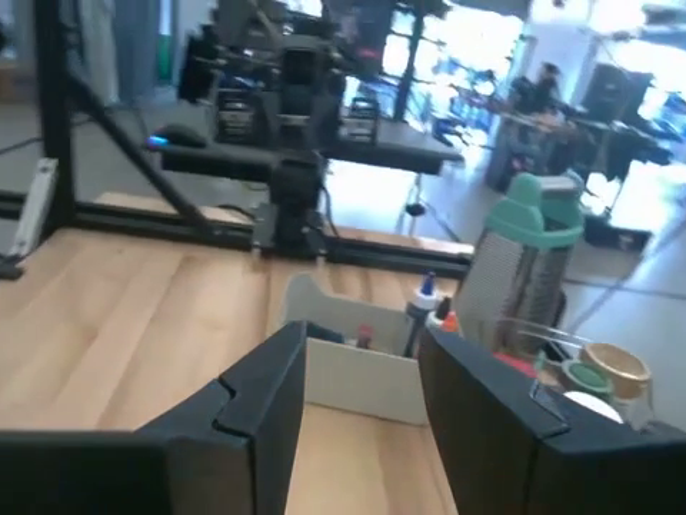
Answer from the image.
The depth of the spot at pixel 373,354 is 435 mm.
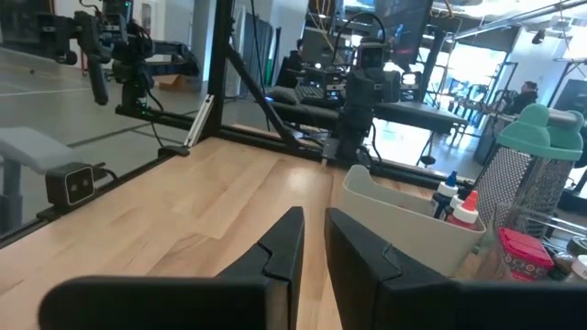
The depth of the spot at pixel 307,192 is 582 mm.
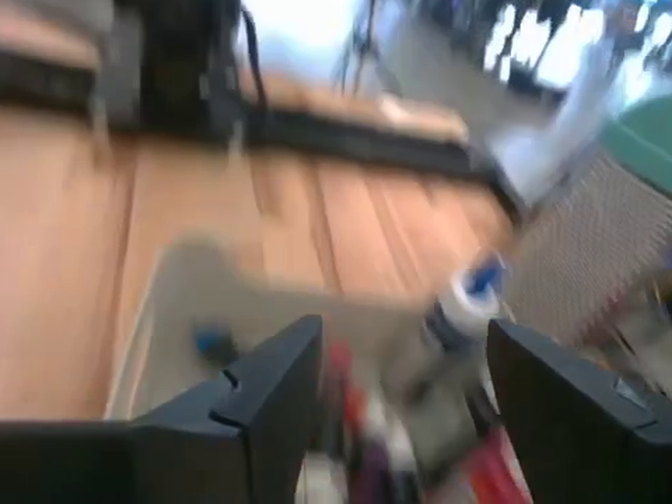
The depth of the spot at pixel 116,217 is 333 mm.
